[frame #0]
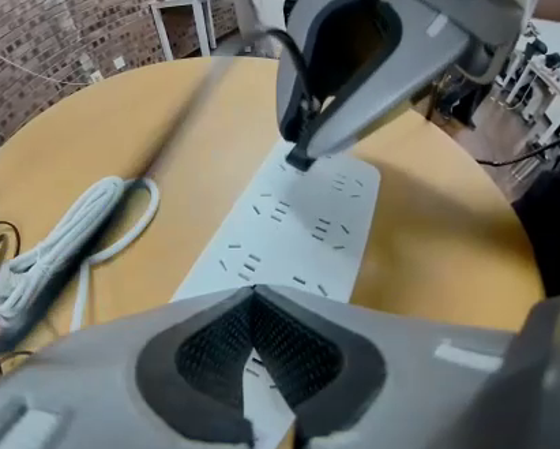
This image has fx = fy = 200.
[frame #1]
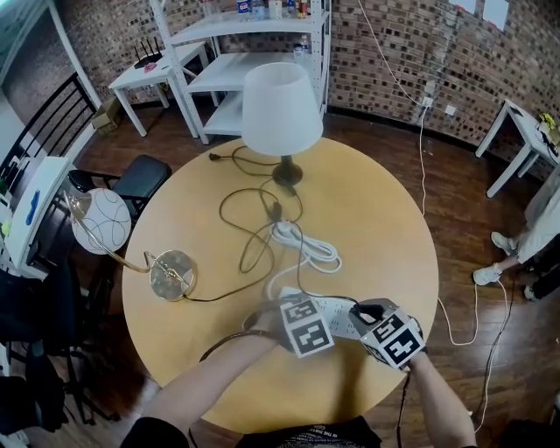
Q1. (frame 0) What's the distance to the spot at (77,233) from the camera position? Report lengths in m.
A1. 0.125

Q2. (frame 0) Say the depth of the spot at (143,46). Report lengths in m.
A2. 1.171

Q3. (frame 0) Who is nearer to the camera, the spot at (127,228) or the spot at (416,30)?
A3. spot at (416,30)

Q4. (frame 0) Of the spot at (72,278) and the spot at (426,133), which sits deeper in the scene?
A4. spot at (426,133)

